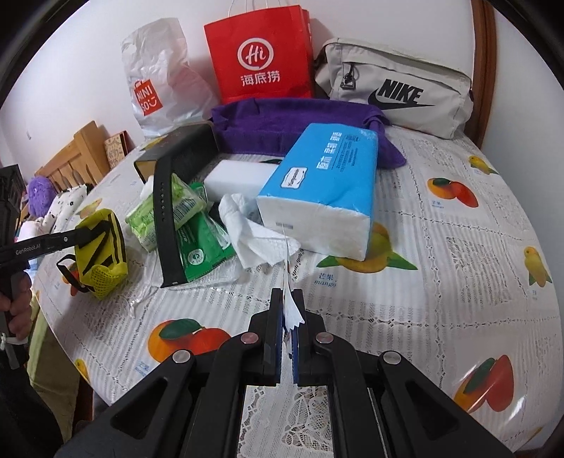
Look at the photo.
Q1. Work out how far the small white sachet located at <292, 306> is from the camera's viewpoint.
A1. 101 mm

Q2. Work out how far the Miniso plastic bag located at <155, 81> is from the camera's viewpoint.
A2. 335 mm

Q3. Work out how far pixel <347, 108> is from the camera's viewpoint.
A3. 378 mm

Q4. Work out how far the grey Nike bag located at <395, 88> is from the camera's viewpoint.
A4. 310 mm

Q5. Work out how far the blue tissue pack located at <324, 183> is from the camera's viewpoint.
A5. 158 mm

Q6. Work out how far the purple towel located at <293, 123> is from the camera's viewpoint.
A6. 382 mm

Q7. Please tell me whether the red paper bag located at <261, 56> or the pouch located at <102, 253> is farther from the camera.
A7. the red paper bag

